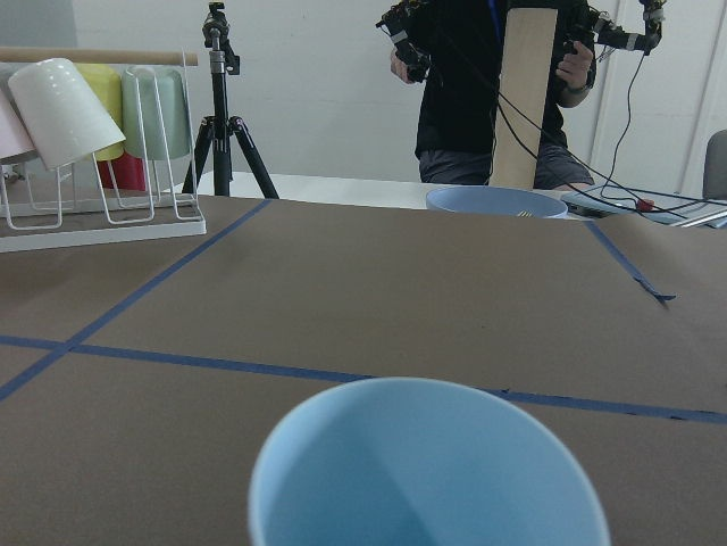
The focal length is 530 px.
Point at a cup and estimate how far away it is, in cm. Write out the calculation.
Pixel: (69, 124)
Endpoints: (40, 61), (86, 155)
Span in pixels = √((86 − 40)² + (155 − 61)²) = 105 px
Actual span ≈ 8.5 cm
Distance from the camera = focal length × actual span ÷ span in pixels = 530 × 8.5 ÷ 105 = 42.9 cm
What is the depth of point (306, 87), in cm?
245.1
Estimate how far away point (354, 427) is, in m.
0.17
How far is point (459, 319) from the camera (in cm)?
38.1
